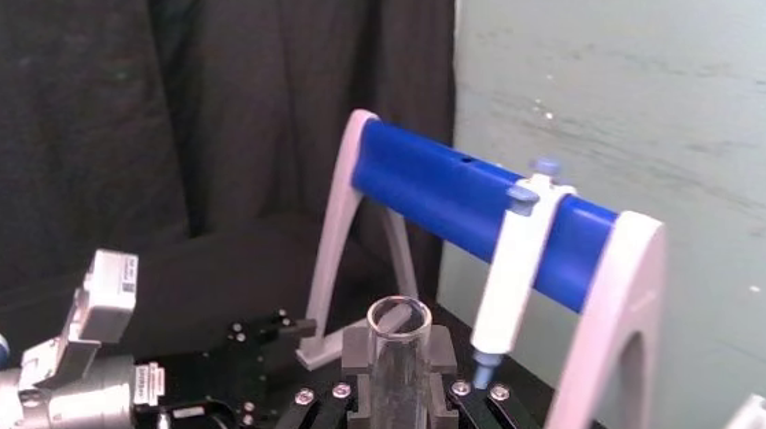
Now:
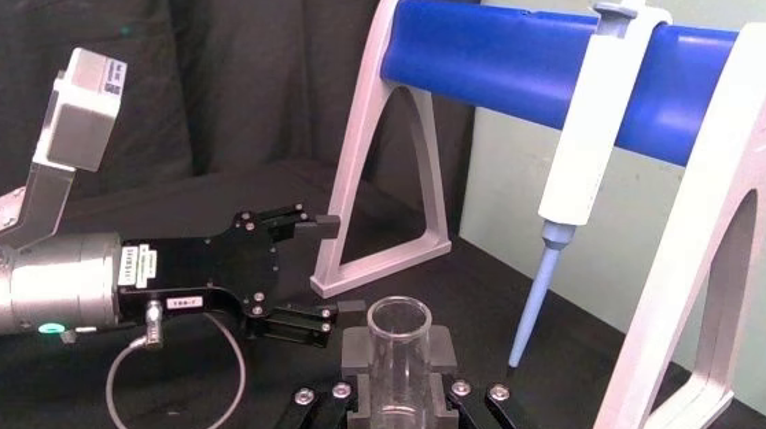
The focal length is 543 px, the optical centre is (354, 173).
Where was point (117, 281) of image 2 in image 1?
[133, 401]
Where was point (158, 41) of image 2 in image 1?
[155, 123]
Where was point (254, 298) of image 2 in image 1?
[245, 407]
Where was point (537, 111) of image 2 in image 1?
[473, 245]
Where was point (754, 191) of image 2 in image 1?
[638, 331]
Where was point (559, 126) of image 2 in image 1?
[489, 262]
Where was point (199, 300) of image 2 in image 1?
[200, 409]
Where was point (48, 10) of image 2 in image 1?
[55, 106]
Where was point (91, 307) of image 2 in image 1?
[113, 424]
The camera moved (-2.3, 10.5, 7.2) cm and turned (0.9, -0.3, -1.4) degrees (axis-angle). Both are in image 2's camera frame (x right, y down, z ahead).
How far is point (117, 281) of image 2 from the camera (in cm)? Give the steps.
Match in image 1: (133, 401)
Lens distortion: small
With the camera's turn undone = (133, 401) rotated by (-0.9, 0.3, 1.4) degrees = (129, 405)
Parallax in y = 405 - 281 = 124 px
Pixels from centre = 405 - 173 = 232 px
Depth = (focal length × move down - pixels from centre × move ahead) / parallax = (543 × 10.5 - 232 × 7.2) / 124 = (5701.5 - 1670.4) / 124 = 4031.1 / 124 = 32.5 cm
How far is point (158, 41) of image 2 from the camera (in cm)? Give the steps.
Match in image 1: (155, 123)
Lens distortion: small
With the camera's turn undone = (155, 123) rotated by (-0.9, 0.3, 1.4) degrees = (160, 127)
Parallax in y = 127 - 41 = 86 px
Pixels from centre = 127 - 173 = -46 px
Depth = (focal length × move down - pixels from centre × move ahead) / parallax = (543 × 10.5 - (-46) × 7.2) / 86 = (5701.5 - (-331.2)) / 86 = 6032.7 / 86 = 70.1 cm
